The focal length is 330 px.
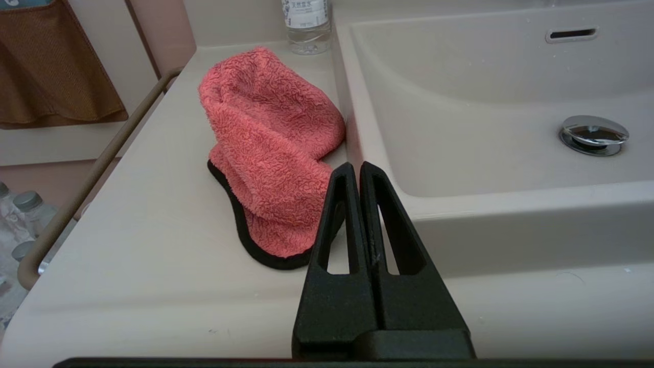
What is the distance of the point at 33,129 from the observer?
2.035 feet

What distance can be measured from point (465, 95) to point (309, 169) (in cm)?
35.5

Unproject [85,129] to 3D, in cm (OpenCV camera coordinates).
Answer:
(-46.1, -11.1, 62.9)

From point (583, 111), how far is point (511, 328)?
1.246 feet

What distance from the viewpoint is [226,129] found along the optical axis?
19.3cm

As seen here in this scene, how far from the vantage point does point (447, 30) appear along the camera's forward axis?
1.418 feet

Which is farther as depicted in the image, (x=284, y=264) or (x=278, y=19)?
(x=278, y=19)

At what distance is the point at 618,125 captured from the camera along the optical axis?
15.14 inches

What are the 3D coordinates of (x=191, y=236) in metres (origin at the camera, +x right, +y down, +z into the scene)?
(-0.098, 0.035, 0.240)

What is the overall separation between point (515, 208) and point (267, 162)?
0.434 ft

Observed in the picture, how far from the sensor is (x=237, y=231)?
22.8 cm

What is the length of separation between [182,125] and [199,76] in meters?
0.133

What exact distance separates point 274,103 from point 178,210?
0.372 ft

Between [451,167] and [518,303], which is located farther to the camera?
[451,167]

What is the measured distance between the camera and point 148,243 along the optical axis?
0.780 ft

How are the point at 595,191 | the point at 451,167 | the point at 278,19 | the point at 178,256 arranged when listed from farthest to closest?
1. the point at 278,19
2. the point at 451,167
3. the point at 178,256
4. the point at 595,191

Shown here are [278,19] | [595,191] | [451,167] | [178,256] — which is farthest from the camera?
[278,19]

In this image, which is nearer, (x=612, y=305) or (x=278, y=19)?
(x=612, y=305)

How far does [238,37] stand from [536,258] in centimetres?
52.4

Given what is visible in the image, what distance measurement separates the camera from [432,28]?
432mm

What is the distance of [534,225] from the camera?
0.555ft

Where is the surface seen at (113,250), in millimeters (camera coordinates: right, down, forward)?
(-152, 44, 235)

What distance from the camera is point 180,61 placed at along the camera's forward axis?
1.887 feet
